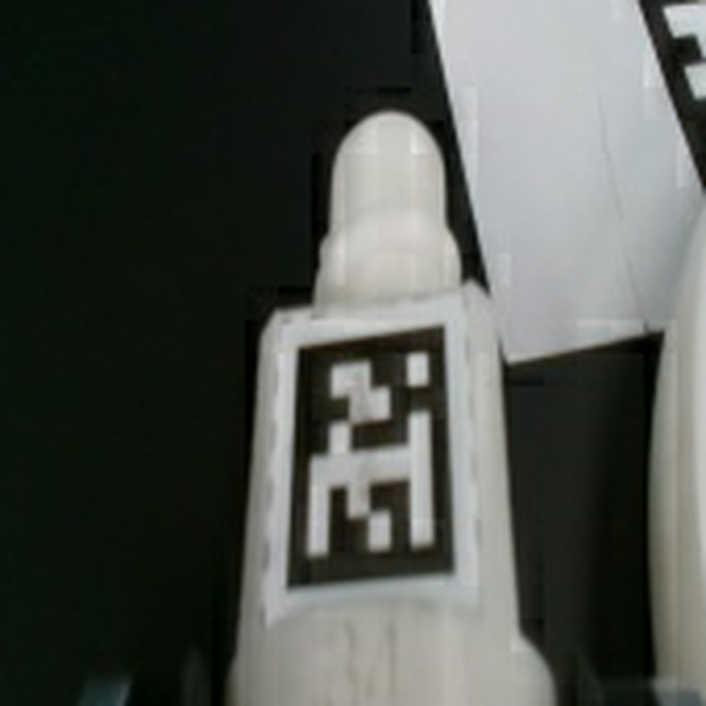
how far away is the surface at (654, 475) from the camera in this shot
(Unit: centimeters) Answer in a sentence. The distance between the lens and the surface at (654, 475) is 11.8 centimeters.
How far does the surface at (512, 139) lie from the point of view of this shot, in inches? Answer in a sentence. The distance between the lens and the surface at (512, 139) is 6.0 inches.
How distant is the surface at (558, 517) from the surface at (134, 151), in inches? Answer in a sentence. Between the surface at (134, 151) and the surface at (558, 517), the distance is 3.9 inches.
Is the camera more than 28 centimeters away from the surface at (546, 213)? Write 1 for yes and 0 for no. 0
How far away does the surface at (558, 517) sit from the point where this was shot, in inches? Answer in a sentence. The distance from the camera to the surface at (558, 517) is 4.7 inches.
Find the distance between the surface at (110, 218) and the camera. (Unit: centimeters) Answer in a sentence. The estimated depth of the surface at (110, 218) from the camera is 14.1 centimeters.
